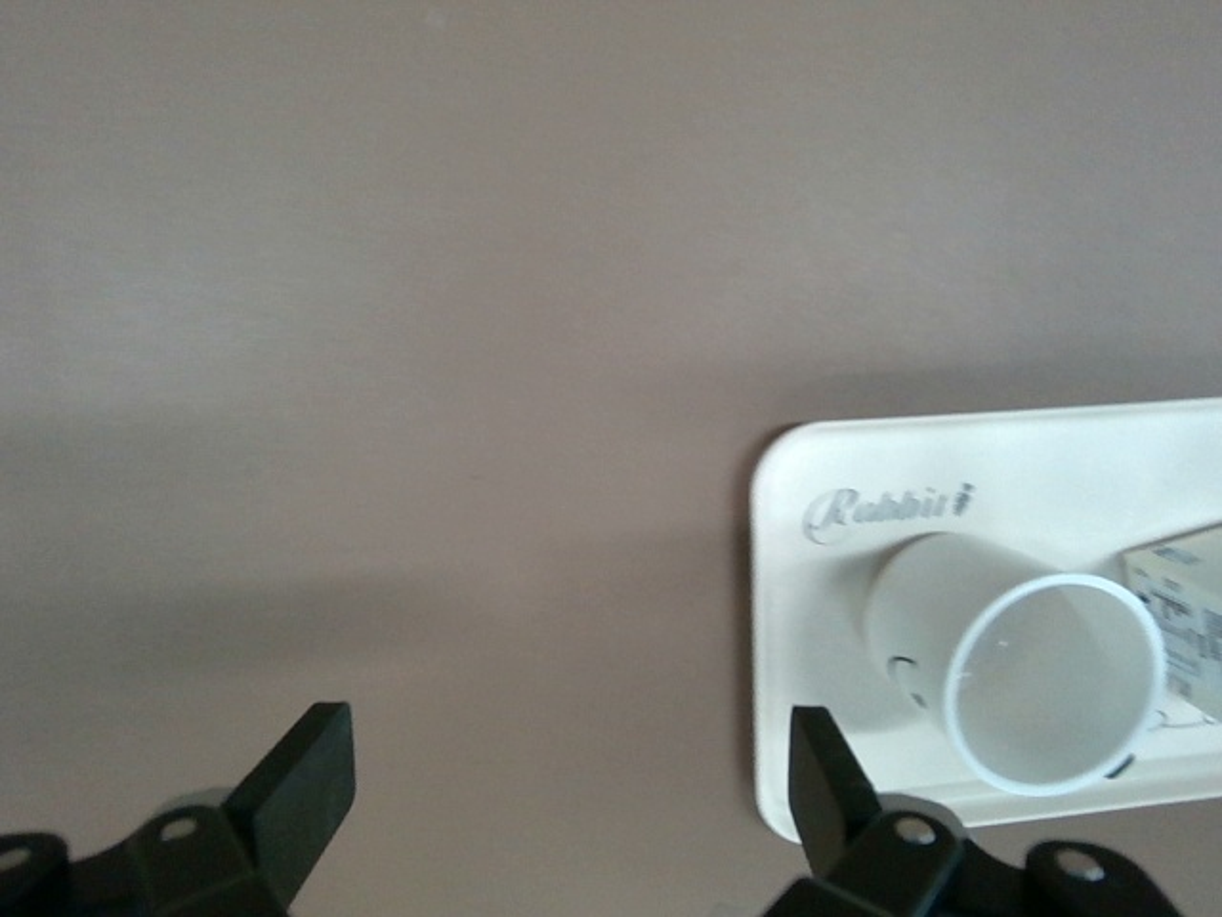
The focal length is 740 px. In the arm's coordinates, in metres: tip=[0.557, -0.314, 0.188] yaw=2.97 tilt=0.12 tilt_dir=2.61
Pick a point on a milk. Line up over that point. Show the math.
Milk: pixel (1184, 616)
Spot straight below the gripper: (551, 547)
Error right in the picture ≈ 0.300 m
Error up in the picture ≈ -0.039 m
Picture right, in the arm's axes = (cos(yaw), sin(yaw)) = (cos(2.97), sin(2.97)) = (-0.985, 0.171)
Picture up, in the arm's axes = (-sin(yaw), cos(yaw)) = (-0.171, -0.985)
Move = error right * picture right + error up * picture up = 0.300 * (-0.985, 0.171) + (-0.039) * (-0.171, -0.985) = (-0.289, 0.090) m
New position = tip + move = (0.557, -0.314) + (-0.289, 0.090) = (0.268, -0.224) m
Length of the move = sqrt((-0.289)^2 + 0.090^2) = 0.303 m
Lined up to begin with (within 0.02 m)? 0.303 >= 0.02, so no
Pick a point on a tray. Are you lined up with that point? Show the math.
Tray: pixel (787, 574)
Spot straight below the gripper: (551, 547)
Error right in the picture ≈ 0.115 m
Error up in the picture ≈ -0.019 m
Picture right, in the arm's axes = (cos(yaw), sin(yaw)) = (cos(2.97), sin(2.97)) = (-0.985, 0.171)
Picture up, in the arm's axes = (-sin(yaw), cos(yaw)) = (-0.171, -0.985)
Move = error right * picture right + error up * picture up = 0.115 * (-0.985, 0.171) + (-0.019) * (-0.171, -0.985) = (-0.110, 0.038) m
New position = tip + move = (0.557, -0.314) + (-0.110, 0.038) = (0.447, -0.276) m
Length of the move = sqrt((-0.110)^2 + 0.038^2) = 0.116 m
Lined up (within 0.02 m)? 0.116 >= 0.02, so no
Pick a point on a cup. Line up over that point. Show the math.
Cup: pixel (1032, 673)
Spot straight below the gripper: (551, 547)
Error right in the picture ≈ 0.230 m
Error up in the picture ≈ -0.068 m
Picture right, in the arm's axes = (cos(yaw), sin(yaw)) = (cos(2.97), sin(2.97)) = (-0.985, 0.171)
Picture up, in the arm's axes = (-sin(yaw), cos(yaw)) = (-0.171, -0.985)
Move = error right * picture right + error up * picture up = 0.230 * (-0.985, 0.171) + (-0.068) * (-0.171, -0.985) = (-0.215, 0.106) m
New position = tip + move = (0.557, -0.314) + (-0.215, 0.106) = (0.342, -0.208) m
Length of the move = sqrt((-0.215)^2 + 0.106^2) = 0.240 m
Lined up to begin with (within 0.02 m)? 0.240 >= 0.02, so no
